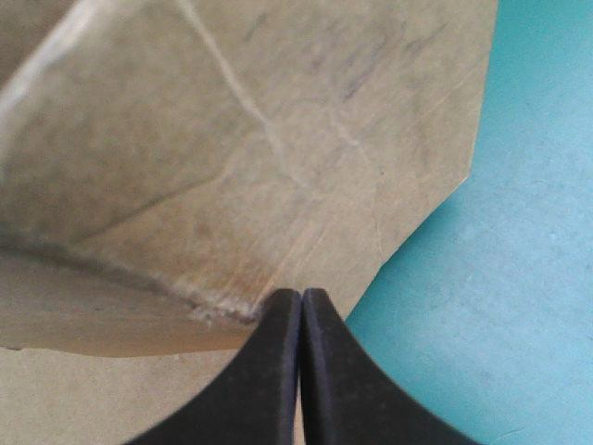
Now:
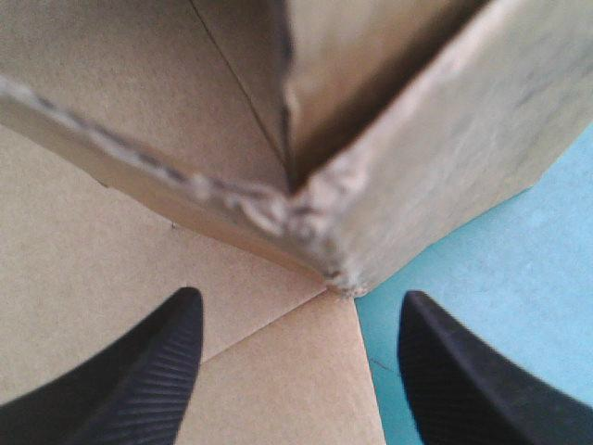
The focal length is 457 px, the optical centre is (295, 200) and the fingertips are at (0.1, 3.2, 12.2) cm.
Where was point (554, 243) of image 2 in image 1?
[490, 252]
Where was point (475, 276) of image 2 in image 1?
[423, 296]
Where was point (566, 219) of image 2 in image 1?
[497, 228]
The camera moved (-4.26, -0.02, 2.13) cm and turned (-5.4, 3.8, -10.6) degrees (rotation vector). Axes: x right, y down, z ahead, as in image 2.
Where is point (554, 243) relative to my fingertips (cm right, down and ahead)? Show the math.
In image 1: (490, 252)
Lens distortion: small
With the camera's turn undone = (490, 252) rotated by (5.4, -3.8, 10.6) degrees = (445, 239)
Parallax in x = 445 - 554 = -109 px
Pixels from centre = 445 - 295 = 150 px
Depth = (focal length * move right - pixels from centre * move ahead) / parallax = (457 * (-4.26) - 150 * 2.13) / (-109) = (-1946.82 - 319.5) / (-109) = -2266.32 / (-109) = 20.8 cm
Right of the camera = (x - centre x) * depth / focal length = (554 - 295) * 20.8 / 457 = 11.8 cm
Down from the camera = (y - centre y) * depth / focal length = (243 - 200) * 20.8 / 457 = 2.0 cm
From the fingertips = (right, down, depth) - fingertips = (11.8, 2.0, 20.8) - (0.1, 3.2, 12.2) = (11.7, -1.2, 8.6) cm
Would closing now pinch that exact spot? no
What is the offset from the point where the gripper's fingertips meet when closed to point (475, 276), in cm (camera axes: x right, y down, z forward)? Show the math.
In image 1: (423, 296)
Lens distortion: small
With the camera's turn undone = (423, 296) rotated by (5.4, -3.8, 10.6) degrees = (374, 269)
Parallax in x = 374 - 475 = -101 px
Pixels from centre = 374 - 295 = 79 px
Depth = (focal length * move right - pixels from centre * move ahead) / parallax = (457 * (-4.26) - 79 * 2.13) / (-101) = (-1946.82 - 168.27) / (-101) = -2115.09 / (-101) = 20.9 cm
Right of the camera = (x - centre x) * depth / focal length = (475 - 295) * 20.9 / 457 = 8.2 cm
Down from the camera = (y - centre y) * depth / focal length = (276 - 200) * 20.9 / 457 = 3.5 cm
From the fingertips = (right, down, depth) - fingertips = (8.2, 3.5, 20.9) - (0.1, 3.2, 12.2) = (8.1, 0.3, 8.7) cm
Would closing now pinch that exact spot? no
